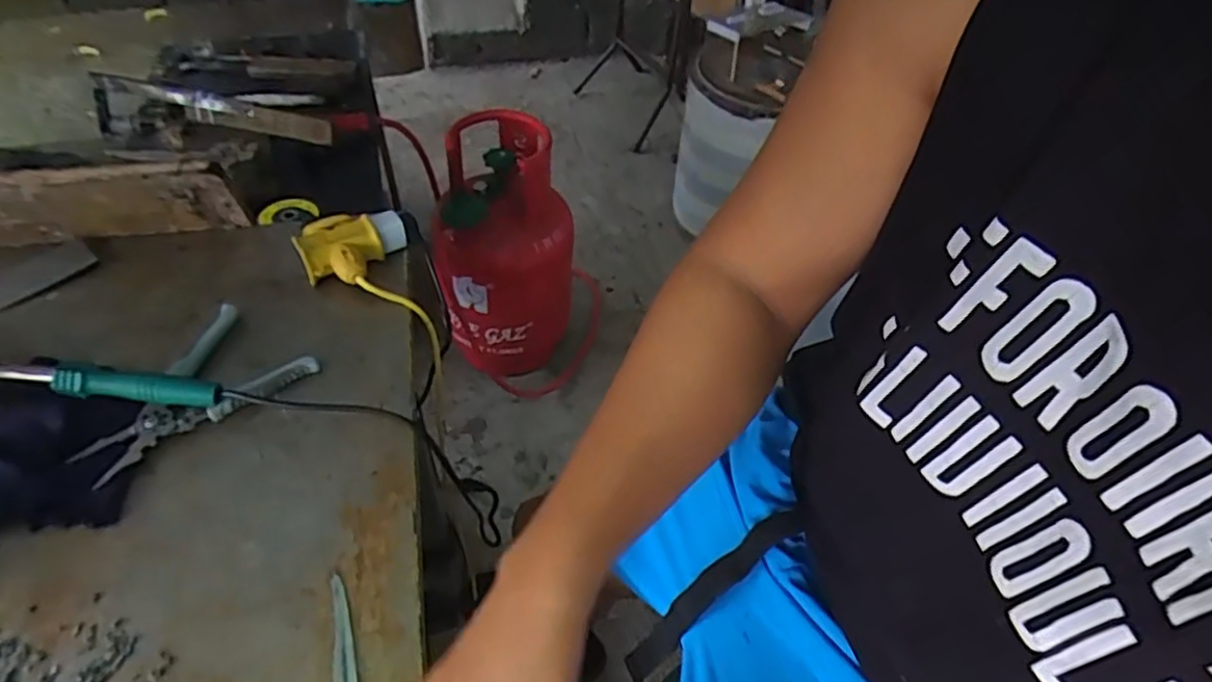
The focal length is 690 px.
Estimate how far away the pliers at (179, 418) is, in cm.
61.7
